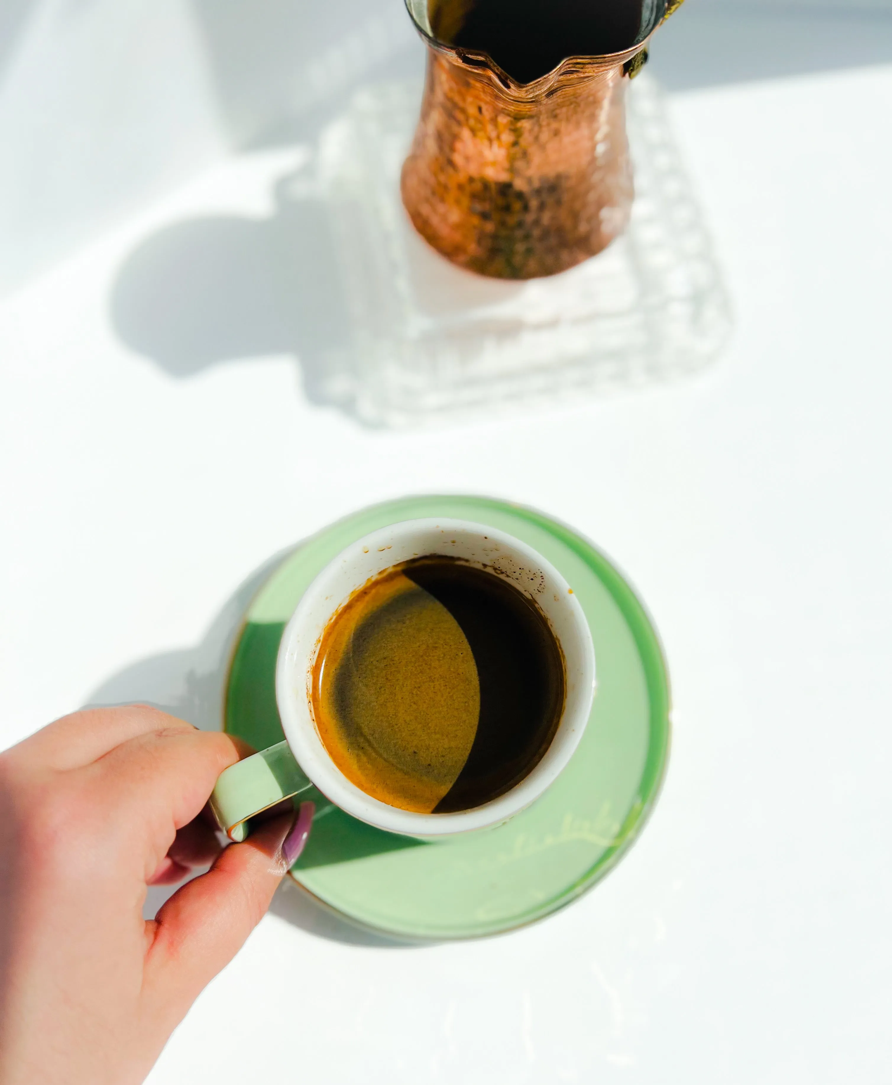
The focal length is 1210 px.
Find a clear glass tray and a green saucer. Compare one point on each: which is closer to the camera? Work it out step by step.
Clear glass tray: at (499, 320), depth ≈ 37.1 cm
Green saucer: at (538, 832), depth ≈ 31.7 cm
Comparison: 31.7 < 37.1
Closer to the camera: green saucer
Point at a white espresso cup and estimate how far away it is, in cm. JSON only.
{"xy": [305, 647], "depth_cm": 29.5}
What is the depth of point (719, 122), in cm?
39.6
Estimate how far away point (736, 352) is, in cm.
37.5
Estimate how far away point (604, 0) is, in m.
0.313
